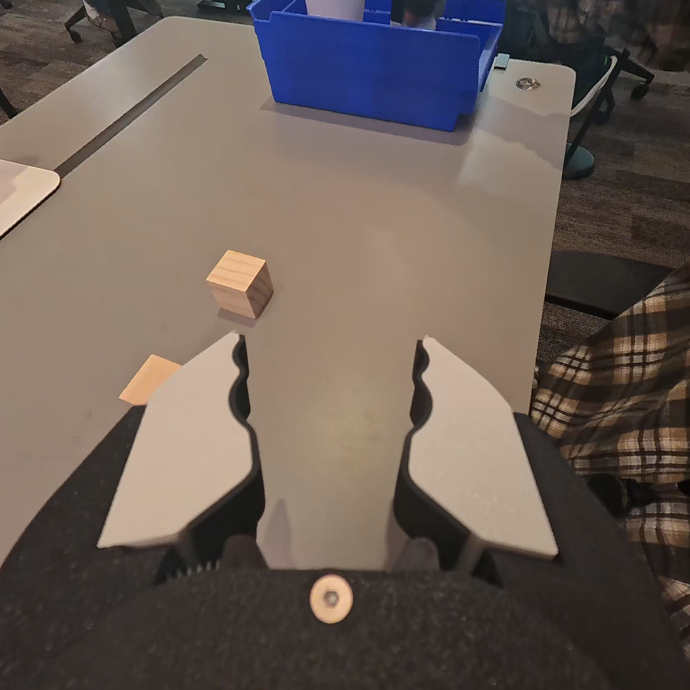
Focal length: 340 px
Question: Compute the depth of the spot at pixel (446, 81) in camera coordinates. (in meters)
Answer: 0.429 m

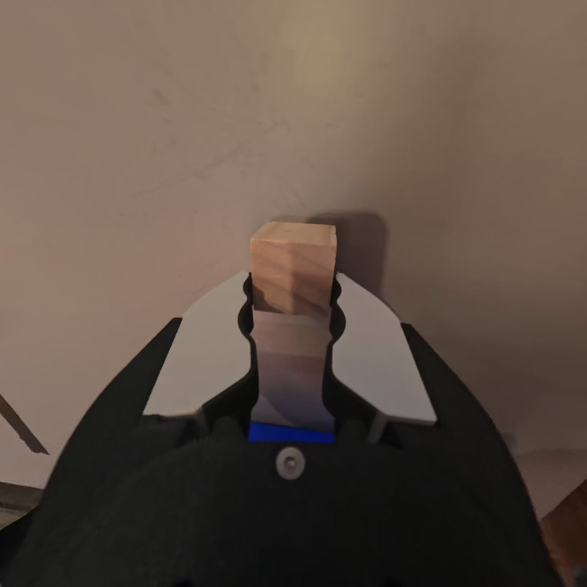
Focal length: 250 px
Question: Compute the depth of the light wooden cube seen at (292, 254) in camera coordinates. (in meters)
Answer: 0.111 m

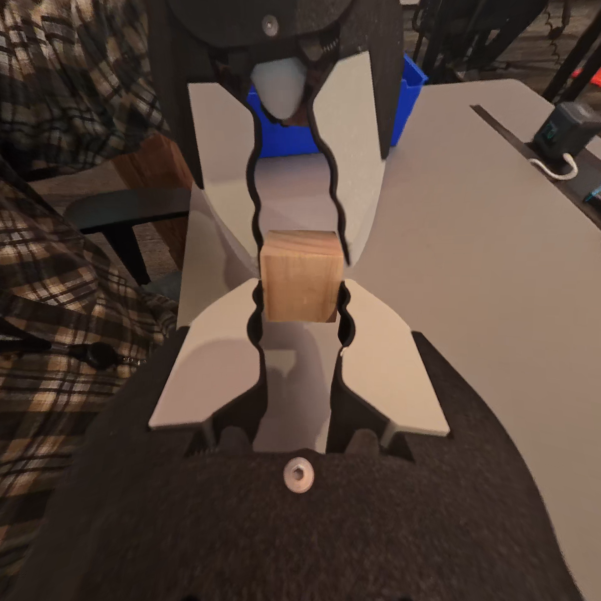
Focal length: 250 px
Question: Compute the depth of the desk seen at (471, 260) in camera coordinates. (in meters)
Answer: 0.331 m

